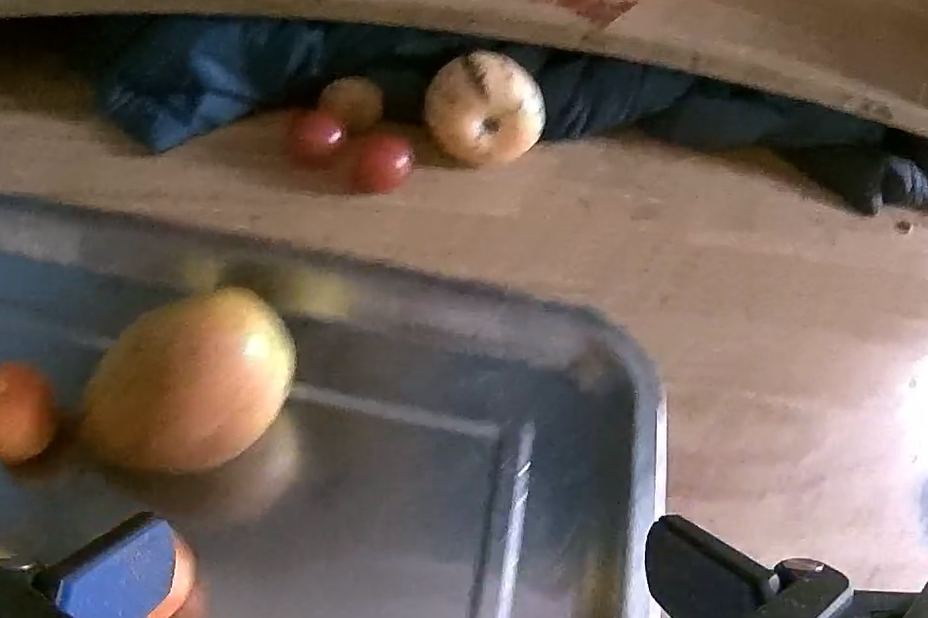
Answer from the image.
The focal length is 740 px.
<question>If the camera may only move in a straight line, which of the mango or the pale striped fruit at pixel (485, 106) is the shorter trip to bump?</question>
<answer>The mango.</answer>
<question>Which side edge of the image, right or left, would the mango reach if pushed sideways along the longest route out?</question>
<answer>Right.</answer>
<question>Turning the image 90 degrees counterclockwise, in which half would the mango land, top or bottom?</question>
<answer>Bottom.</answer>
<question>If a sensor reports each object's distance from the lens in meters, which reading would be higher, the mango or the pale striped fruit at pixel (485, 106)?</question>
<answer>The pale striped fruit.</answer>
